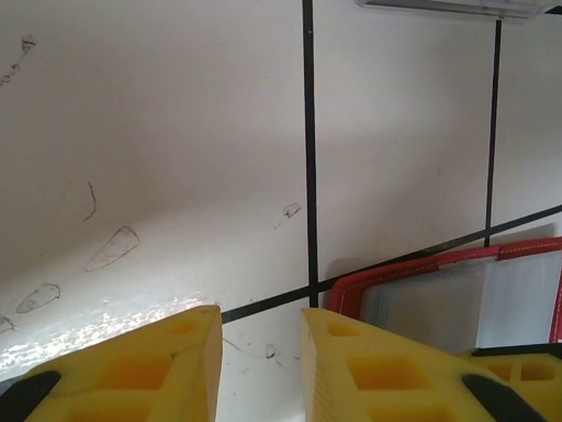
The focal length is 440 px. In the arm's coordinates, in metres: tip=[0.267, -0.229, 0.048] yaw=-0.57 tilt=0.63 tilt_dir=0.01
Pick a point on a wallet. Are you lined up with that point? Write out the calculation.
Wallet: at (422, 271)
Going straight down, the gripper lands at: (190, 271)
Error right in the picture ≈ 0.096 m
Error up in the picture ≈ -0.016 m
Picture right, in the arm's axes = (cos(yaw), sin(yaw)) = (cos(-0.57), sin(-0.57)) = (0.842, -0.540)
Picture up, in the arm's axes = (-sin(yaw), cos(yaw)) = (0.540, 0.842)
Move = error right × picture right + error up × picture up = 0.096 × (0.842, -0.540) + (-0.016) × (0.540, 0.842) = (0.072, -0.065) m
Target = tip + move = (0.267, -0.229) + (0.072, -0.065) = (0.339, -0.294) m
Length of the move = √(0.072² + (-0.065)²) = 0.097 m
Lined up (within 0.02 m)? 0.097 ≥ 0.02, so no
